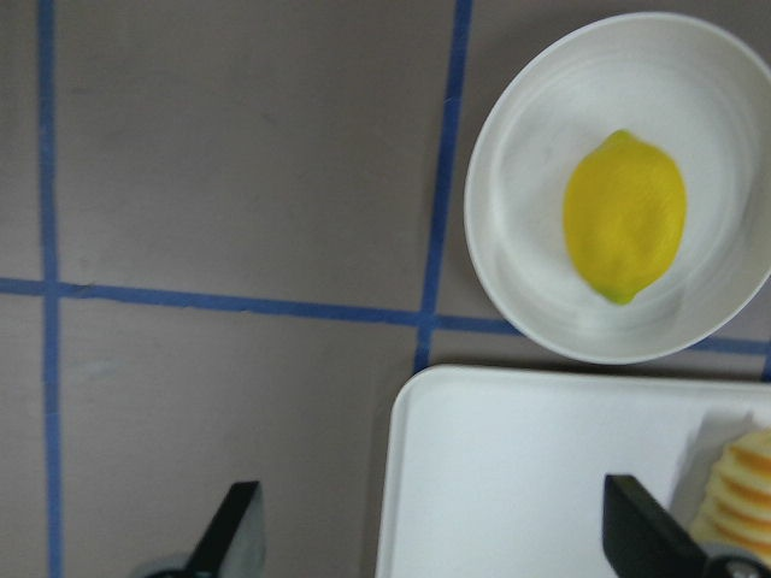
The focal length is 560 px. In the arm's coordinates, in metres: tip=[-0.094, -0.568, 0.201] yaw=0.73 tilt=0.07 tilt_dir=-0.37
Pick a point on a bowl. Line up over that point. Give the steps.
Bowl: at (665, 77)
Where the gripper would land: (397, 330)
Offset right in the image ≈ 0.159 m
Offset up in the image ≈ 0.153 m
Image right, in the arm's axes = (cos(yaw), sin(yaw)) = (cos(0.73), sin(0.73)) = (0.745, 0.667)
Image up, in the arm's axes = (-sin(yaw), cos(yaw)) = (-0.667, 0.745)
Move = offset right × image right + offset up × image up = 0.159 × (0.745, 0.667) + 0.153 × (-0.667, 0.745) = (0.016, 0.220) m
New position = tip + move = (-0.094, -0.568) + (0.016, 0.220) = (-0.078, -0.348) m
Distance to move = √(0.016² + 0.220²) = 0.221 m
Lined up before the move (within 0.02 m)? 0.221 ≥ 0.02, so no
